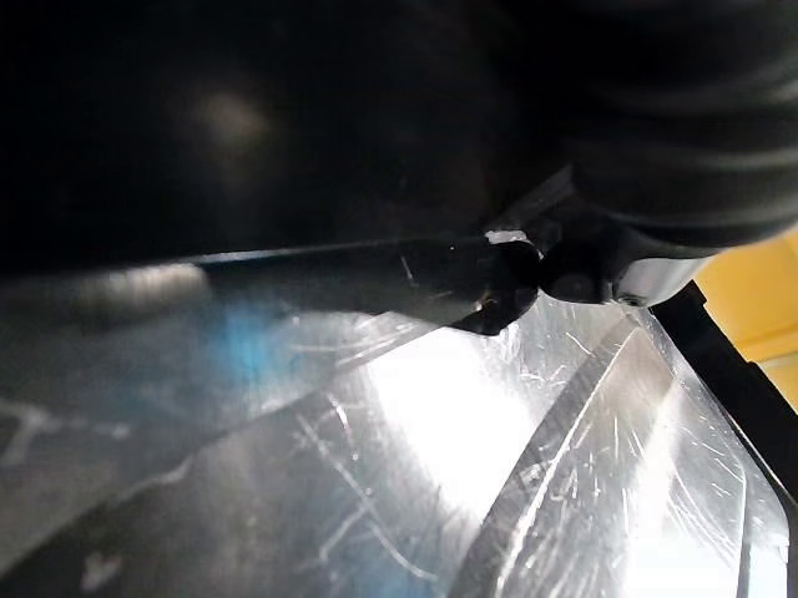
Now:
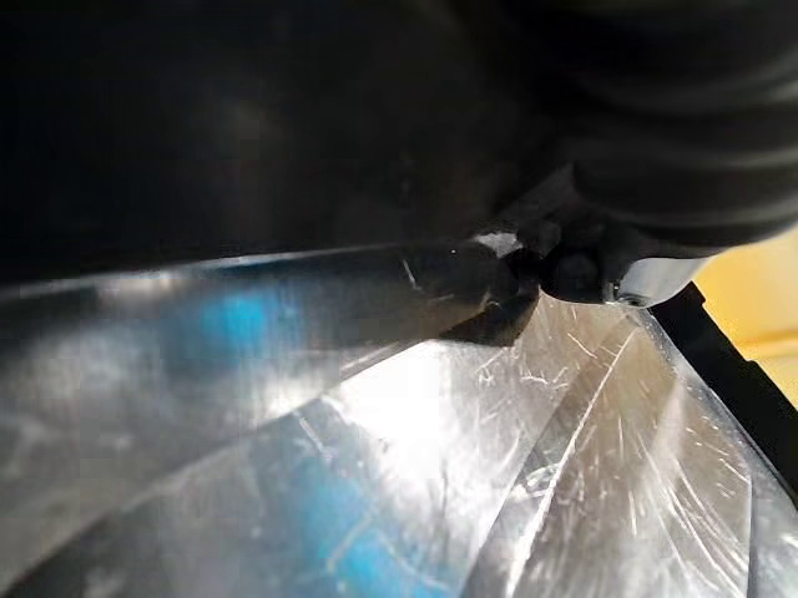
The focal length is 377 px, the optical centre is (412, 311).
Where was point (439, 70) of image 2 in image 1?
on the gripper
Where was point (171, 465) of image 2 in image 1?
moved
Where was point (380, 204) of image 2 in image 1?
on the gripper
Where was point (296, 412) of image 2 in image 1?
moved
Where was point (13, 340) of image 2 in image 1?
on the gripper
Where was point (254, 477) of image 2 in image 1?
moved
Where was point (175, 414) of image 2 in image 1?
moved
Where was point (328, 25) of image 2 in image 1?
on the gripper
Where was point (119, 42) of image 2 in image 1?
on the gripper
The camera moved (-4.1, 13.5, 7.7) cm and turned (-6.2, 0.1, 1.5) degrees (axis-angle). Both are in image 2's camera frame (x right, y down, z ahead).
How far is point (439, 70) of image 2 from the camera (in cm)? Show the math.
Match in image 1: it moves with the camera, so can't triangulate
Depth by eye ≈ 6.0 cm
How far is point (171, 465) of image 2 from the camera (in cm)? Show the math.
Match in image 1: it moved, so can't triangulate
Depth by eye ≈ 5.9 cm
